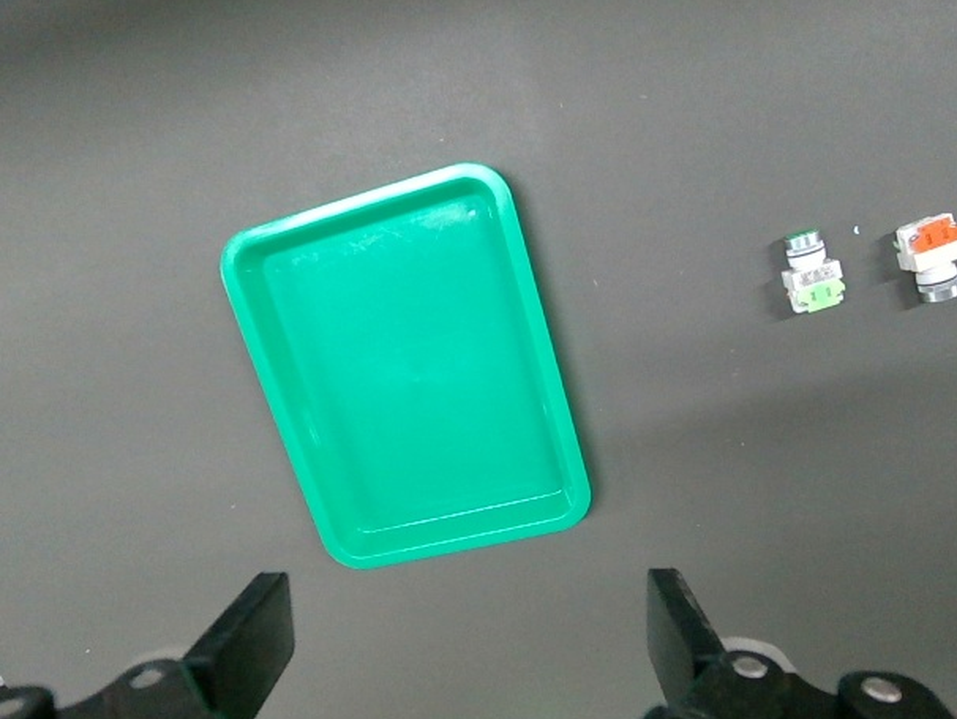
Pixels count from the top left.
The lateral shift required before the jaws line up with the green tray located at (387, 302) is 10.0 centimetres left.
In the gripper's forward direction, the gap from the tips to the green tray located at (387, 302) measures 39.4 centimetres.
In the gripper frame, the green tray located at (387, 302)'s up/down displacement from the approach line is 9.7 centimetres up.
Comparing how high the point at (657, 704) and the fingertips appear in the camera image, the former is lower.
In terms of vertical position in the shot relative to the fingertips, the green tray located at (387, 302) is further up.
